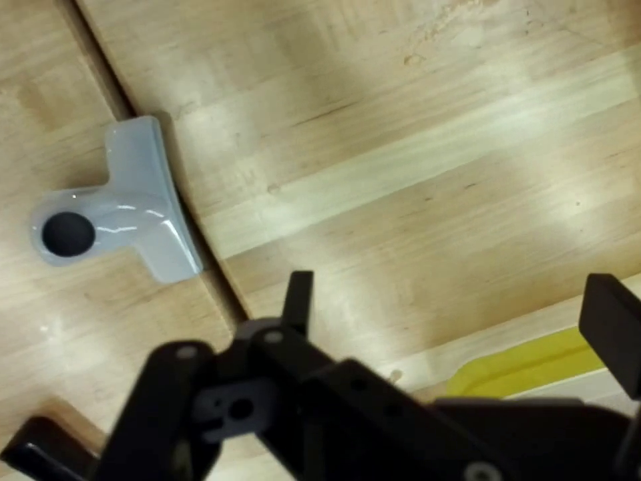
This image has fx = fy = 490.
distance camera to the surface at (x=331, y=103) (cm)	25.4
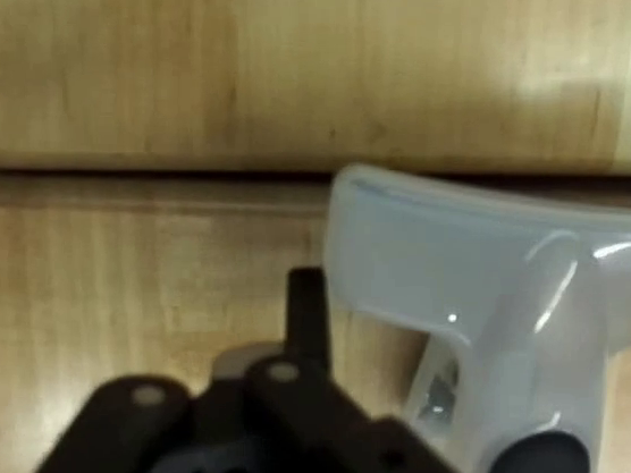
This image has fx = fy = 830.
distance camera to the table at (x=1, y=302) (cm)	18.8
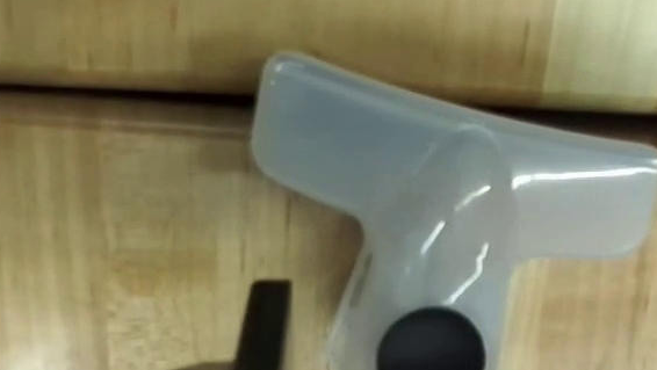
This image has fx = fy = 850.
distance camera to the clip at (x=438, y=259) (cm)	16.3
